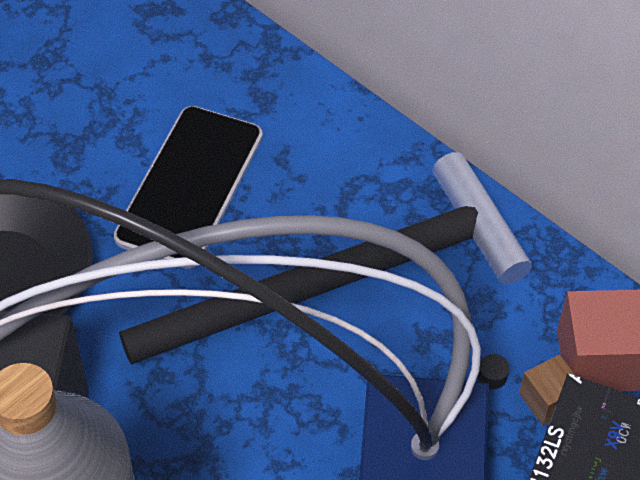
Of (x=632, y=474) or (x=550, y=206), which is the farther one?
(x=550, y=206)

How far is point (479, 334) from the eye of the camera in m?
1.090

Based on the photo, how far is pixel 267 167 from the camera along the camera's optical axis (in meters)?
1.175

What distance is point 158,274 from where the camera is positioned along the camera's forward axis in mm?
1116

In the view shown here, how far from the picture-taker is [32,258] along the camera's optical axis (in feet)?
3.668

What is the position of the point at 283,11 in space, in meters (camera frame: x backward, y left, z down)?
(-1.749, 0.042, -0.265)

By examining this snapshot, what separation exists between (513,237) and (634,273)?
1.615 ft

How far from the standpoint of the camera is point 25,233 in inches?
44.50

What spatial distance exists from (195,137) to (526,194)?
0.545 meters

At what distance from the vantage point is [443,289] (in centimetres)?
94.0

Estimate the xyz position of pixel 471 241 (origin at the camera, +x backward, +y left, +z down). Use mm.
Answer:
(-1137, -114, 1)

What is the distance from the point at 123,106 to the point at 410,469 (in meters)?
0.406

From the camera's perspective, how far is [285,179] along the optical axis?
1168 millimetres

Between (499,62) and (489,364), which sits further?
(499,62)

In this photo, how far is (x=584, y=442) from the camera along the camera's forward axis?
37.80 inches

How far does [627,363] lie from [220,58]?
42.8cm

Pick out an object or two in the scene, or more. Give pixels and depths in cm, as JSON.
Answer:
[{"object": "cap", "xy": [493, 371], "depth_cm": 105.7}, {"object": "hammer", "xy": [315, 282], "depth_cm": 108.8}]

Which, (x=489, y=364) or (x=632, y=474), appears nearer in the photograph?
(x=632, y=474)
